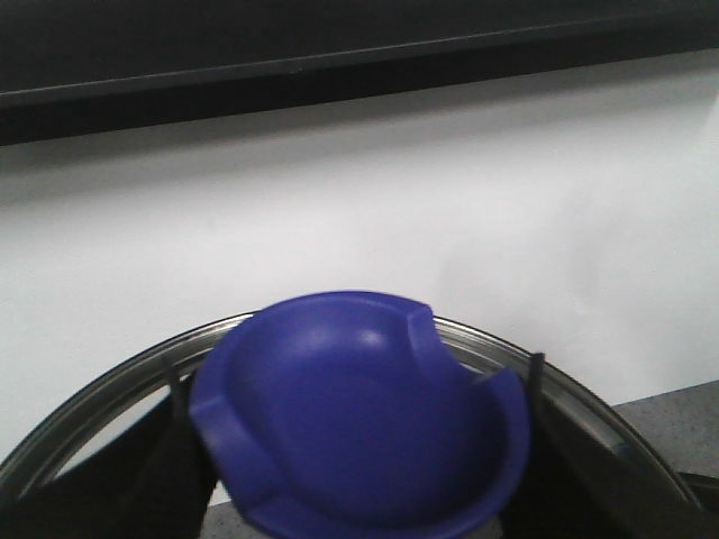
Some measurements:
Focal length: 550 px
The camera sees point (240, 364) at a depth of 0.100 m.
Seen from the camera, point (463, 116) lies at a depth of 0.364 m.
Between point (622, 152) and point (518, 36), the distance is 0.172 m.
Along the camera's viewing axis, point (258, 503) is 0.079 m out.
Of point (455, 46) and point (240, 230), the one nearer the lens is point (455, 46).
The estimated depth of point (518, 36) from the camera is 0.276 m.
